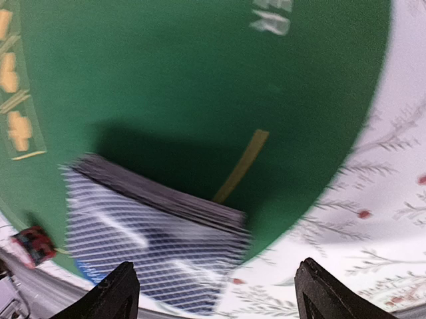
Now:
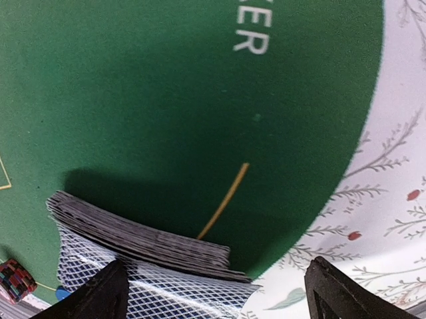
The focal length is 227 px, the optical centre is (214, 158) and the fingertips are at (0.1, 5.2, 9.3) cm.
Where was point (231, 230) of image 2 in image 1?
[247, 194]
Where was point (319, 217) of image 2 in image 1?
[331, 191]
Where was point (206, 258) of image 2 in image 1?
[222, 219]
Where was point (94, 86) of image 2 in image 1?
[128, 58]
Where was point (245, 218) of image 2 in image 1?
[260, 183]
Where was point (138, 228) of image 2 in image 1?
[159, 188]
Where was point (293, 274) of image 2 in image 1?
[303, 248]
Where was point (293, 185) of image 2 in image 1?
[306, 156]
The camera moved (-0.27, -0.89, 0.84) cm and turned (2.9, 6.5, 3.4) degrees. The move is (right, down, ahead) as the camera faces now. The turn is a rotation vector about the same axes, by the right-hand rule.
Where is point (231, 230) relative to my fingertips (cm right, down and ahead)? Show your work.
Same point in image 1: (247, 194)
Lens distortion: too large to triangulate
Estimated depth ≈ 9.2 cm
Right of the camera = (x - centre x) × depth / focal length = (231 - 214) × 9.2 / 227 = 0.7 cm
Down from the camera = (y - centre y) × depth / focal length = (230 - 158) × 9.2 / 227 = 2.9 cm
Offset = (right, down, depth) - fingertips = (0.7, 2.9, 9.2) - (0.1, 5.2, 9.3) = (0.6, -2.3, -0.1) cm
Would the fingertips close on that exact spot? no
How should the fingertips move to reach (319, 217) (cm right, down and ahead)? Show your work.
Same point in image 1: (331, 191)
Lens distortion: too large to triangulate
Estimated depth ≈ 8.7 cm
Right of the camera ≈ 4.5 cm
Down from the camera ≈ 2.5 cm
Offset = (right, down, depth) - fingertips = (4.5, 2.5, 8.7) - (0.1, 5.2, 9.3) = (4.4, -2.7, -0.6) cm
Would the fingertips close on that exact spot? no
